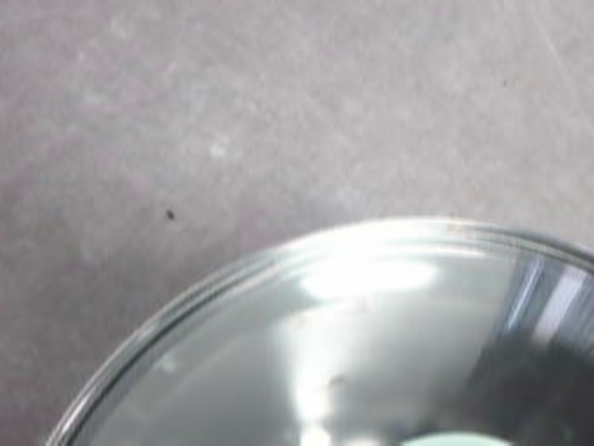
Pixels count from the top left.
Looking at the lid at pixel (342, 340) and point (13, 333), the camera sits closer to the lid at pixel (342, 340).
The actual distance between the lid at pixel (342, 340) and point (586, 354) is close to 0.053 metres.
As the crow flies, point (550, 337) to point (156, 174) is 0.229 metres.
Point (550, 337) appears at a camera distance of 0.168 metres.
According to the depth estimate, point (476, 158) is 0.365 metres from the camera.
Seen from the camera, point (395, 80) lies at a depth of 0.388 metres.
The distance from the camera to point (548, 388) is 0.166 metres.
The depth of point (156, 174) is 0.360 metres.
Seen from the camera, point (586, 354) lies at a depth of 0.167 metres.
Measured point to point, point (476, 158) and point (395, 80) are 0.057 metres apart.
